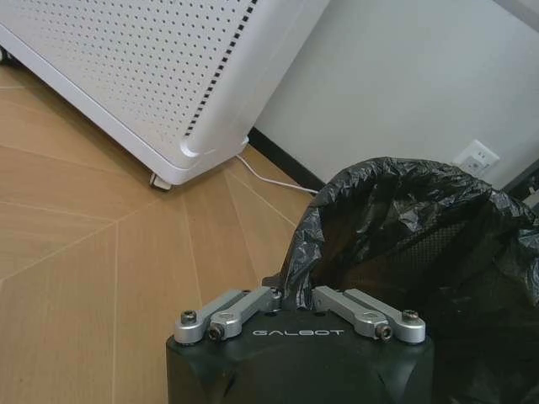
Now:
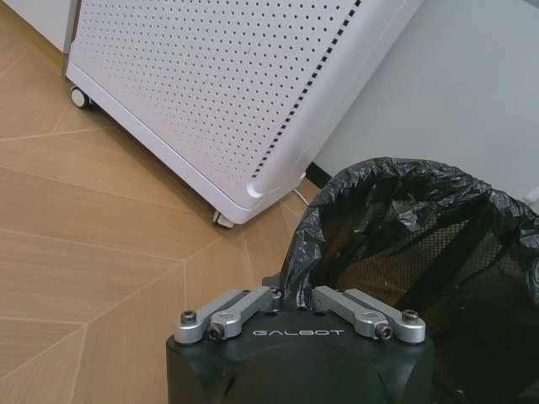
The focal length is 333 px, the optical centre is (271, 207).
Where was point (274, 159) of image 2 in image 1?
[206, 116]
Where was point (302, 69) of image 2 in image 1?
[229, 21]
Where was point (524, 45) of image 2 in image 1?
[450, 16]
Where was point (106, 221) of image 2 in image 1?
[28, 181]
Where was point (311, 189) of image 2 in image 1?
[256, 157]
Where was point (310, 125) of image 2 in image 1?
[241, 82]
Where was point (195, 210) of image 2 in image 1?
[131, 173]
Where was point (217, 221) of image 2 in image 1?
[154, 183]
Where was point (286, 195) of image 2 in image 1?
[229, 161]
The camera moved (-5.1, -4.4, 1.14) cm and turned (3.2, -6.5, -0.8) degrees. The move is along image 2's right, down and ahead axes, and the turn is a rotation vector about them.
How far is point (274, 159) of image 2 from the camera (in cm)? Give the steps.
Same point in image 1: (206, 116)
Lens distortion: small
Corrected for the turn = (206, 116) rotated by (-3.2, 6.5, 0.8) degrees = (246, 136)
Disparity in x = 246 - 274 = -28 px
Pixels from centre = 246 - 271 = -25 px
Depth = (focal length * move right - pixels from centre * move ahead) / disparity = (333 * (-5.1) - (-25) * 1.14) / (-28) = (-1698.3 - (-28.5)) / (-28) = -1669.8 / (-28) = 59.6 cm
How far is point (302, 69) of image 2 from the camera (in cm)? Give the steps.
Same point in image 1: (229, 21)
Lens distortion: small
Corrected for the turn = (229, 21) rotated by (-3.2, 6.5, 0.8) degrees = (270, 46)
Disparity in x = 270 - 302 = -32 px
Pixels from centre = 270 - 271 = -1 px
Depth = (focal length * move right - pixels from centre * move ahead) / disparity = (333 * (-5.1) - (-1) * 1.14) / (-32) = (-1698.3 - (-1.14)) / (-32) = -1697.16 / (-32) = 53.0 cm
